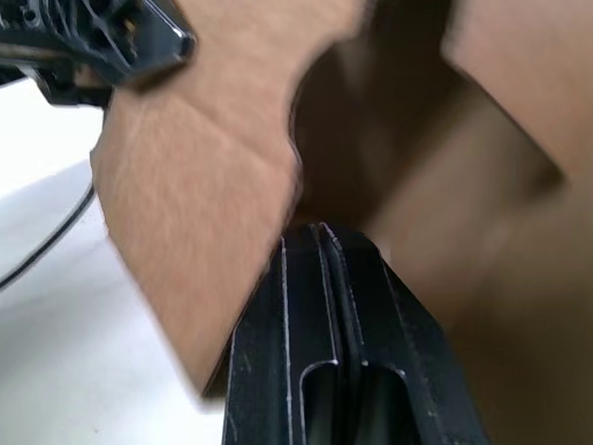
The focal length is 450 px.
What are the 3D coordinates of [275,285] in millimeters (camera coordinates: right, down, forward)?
(-3, 10, 72)

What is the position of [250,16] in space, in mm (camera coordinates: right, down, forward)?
(-9, -41, 89)

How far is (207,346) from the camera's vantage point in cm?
8.1

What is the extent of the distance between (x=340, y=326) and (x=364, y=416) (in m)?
0.012

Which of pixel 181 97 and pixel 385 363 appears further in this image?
pixel 181 97

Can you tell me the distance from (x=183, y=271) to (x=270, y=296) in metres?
0.028

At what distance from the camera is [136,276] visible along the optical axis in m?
0.105

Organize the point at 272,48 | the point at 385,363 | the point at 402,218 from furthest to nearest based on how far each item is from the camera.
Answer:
the point at 402,218 → the point at 272,48 → the point at 385,363

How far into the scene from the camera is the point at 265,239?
7.8 centimetres

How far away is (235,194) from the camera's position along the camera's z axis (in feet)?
0.275

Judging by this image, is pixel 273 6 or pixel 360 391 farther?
pixel 273 6

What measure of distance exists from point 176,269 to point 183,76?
0.045 meters

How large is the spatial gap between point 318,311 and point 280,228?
18 mm

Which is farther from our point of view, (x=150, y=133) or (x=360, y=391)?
(x=150, y=133)

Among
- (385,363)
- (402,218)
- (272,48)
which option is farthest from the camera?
(402,218)

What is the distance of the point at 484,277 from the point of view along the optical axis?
0.370 ft

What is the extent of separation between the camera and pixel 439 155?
12.8 cm

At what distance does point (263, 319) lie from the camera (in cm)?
6.7

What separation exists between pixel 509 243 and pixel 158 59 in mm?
95

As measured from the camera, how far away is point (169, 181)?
100 mm

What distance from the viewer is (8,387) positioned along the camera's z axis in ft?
0.738

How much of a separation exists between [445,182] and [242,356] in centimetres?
8.6

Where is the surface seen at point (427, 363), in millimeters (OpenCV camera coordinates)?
(17, 19, 61)
